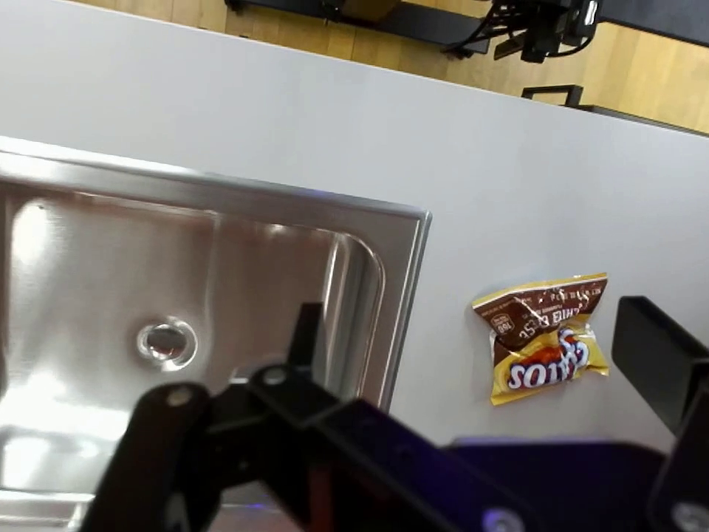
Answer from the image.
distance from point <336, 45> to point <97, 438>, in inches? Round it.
Somewhere around 39 in.
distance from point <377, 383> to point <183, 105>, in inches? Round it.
Somewhere around 12 in.
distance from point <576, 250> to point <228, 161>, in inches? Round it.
Somewhere around 13 in.
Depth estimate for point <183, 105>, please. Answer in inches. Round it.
Around 18 in.
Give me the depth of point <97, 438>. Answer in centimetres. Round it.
It's about 61 cm away.
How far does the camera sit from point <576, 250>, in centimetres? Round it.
The depth is 52 cm.
